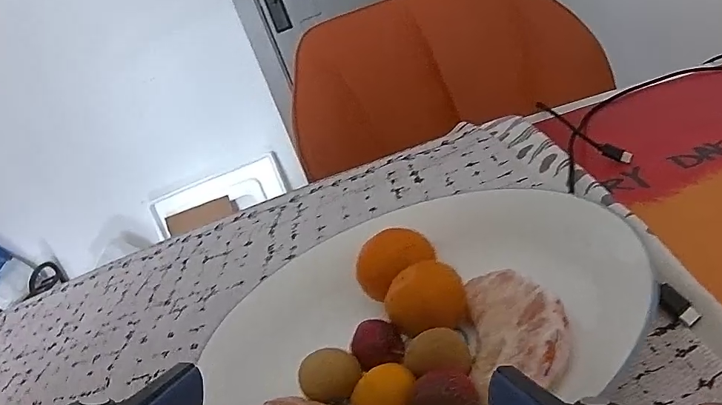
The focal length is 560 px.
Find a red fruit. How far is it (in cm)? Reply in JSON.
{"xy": [378, 344], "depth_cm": 23.6}
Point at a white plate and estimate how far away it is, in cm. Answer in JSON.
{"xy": [576, 247], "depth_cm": 23.6}
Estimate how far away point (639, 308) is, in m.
0.171
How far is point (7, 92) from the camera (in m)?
1.638
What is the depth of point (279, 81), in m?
1.671
